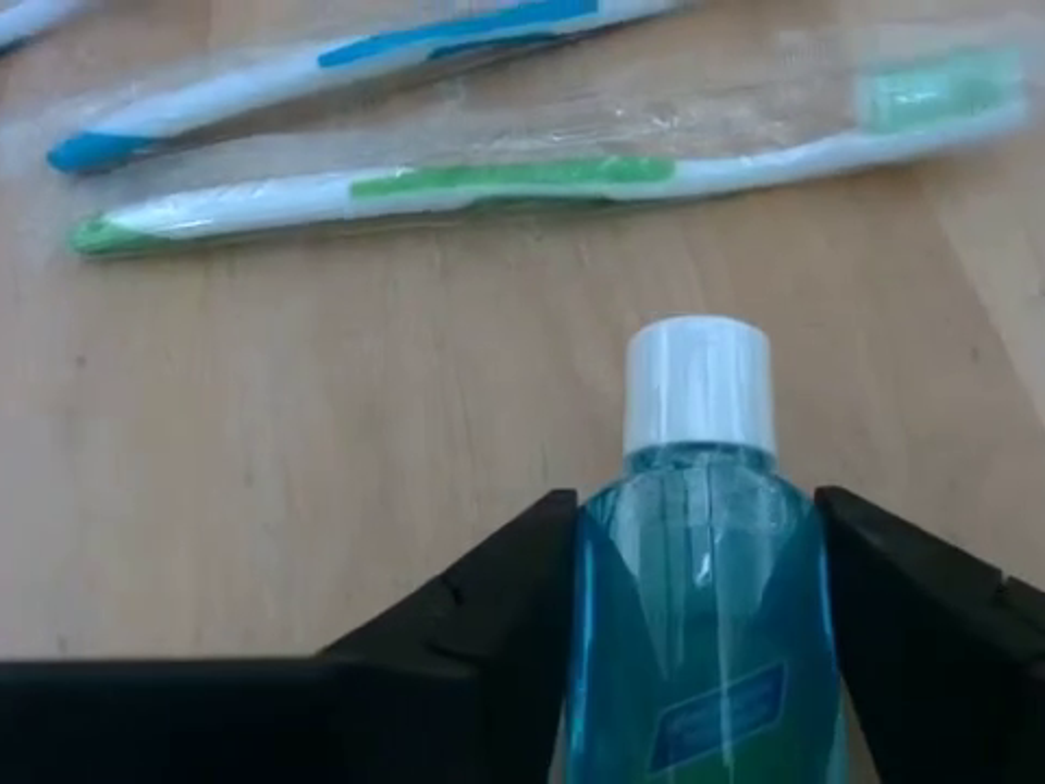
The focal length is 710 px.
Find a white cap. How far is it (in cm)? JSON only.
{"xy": [697, 382], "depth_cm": 9.5}
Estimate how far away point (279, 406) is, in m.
0.123
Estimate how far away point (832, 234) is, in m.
0.129
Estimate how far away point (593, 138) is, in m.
0.141
